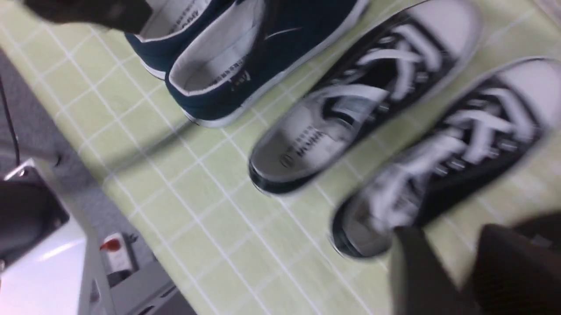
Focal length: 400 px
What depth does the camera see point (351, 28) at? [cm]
Approximately 43.0 centimeters
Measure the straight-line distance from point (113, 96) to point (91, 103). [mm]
Approximately 28 millimeters
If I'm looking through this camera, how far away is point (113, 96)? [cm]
Approximately 46.7 centimeters
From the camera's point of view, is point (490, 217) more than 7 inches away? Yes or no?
Yes
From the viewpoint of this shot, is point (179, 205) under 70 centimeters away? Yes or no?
Yes
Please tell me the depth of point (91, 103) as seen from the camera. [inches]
Approximately 18.5 inches
